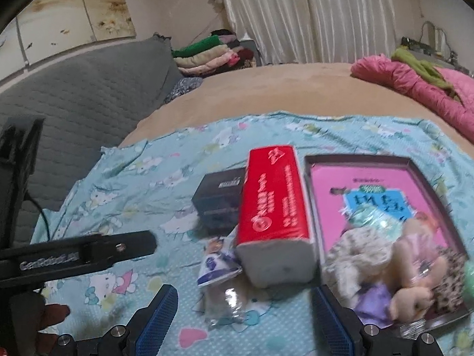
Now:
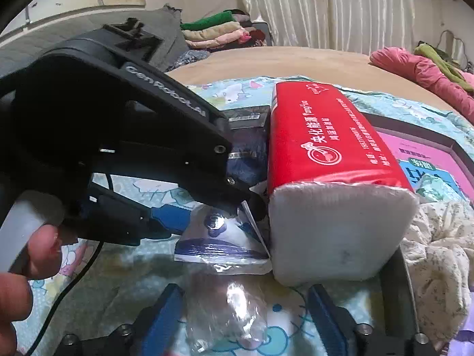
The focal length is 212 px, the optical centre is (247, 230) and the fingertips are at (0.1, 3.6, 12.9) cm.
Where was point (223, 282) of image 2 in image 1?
[223, 289]
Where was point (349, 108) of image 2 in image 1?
[292, 175]
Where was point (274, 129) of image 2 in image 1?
[242, 202]
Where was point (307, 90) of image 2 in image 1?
[267, 160]
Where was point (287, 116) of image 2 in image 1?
[250, 192]
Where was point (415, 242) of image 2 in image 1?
[336, 258]
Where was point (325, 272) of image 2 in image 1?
[278, 280]
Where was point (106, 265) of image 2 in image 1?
[150, 284]
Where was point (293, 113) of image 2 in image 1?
[253, 189]
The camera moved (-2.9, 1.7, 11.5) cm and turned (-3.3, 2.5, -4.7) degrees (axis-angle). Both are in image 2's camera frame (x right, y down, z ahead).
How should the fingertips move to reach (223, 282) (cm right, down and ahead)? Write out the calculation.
Same point in image 1: (223, 289)
Lens distortion: too large to triangulate
Depth ≈ 11.5 cm
Right of the camera = (x − centre x) × depth ÷ focal length = (223 − 247) × 11.5 ÷ 212 = -1.3 cm
Down from the camera = (y − centre y) × depth ÷ focal length = (282 − 230) × 11.5 ÷ 212 = 2.8 cm
Offset = (right, down, depth) − fingertips = (-1.3, 2.8, 11.5) − (0.1, 3.6, 12.9) = (-1.4, -0.8, -1.4) cm
If I closed now, would that point be between the fingertips? maybe
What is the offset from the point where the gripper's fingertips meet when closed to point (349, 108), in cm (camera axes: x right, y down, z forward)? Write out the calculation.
Same point in image 1: (292, 175)
Lens distortion: too large to triangulate
Depth ≈ 12.5 cm
Right of the camera ≈ 7.7 cm
Down from the camera ≈ -9.1 cm
Offset = (right, down, depth) − fingertips = (7.7, -9.1, 12.5) − (0.1, 3.6, 12.9) = (7.6, -12.7, -0.4) cm
If I closed now, would that point be between the fingertips? no
